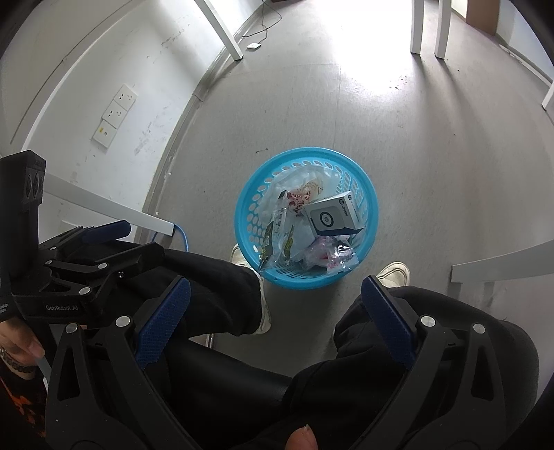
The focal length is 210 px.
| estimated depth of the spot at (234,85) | 0.931 m. |
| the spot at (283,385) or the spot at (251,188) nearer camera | The spot at (283,385). |
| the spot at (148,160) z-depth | 0.772 m. |
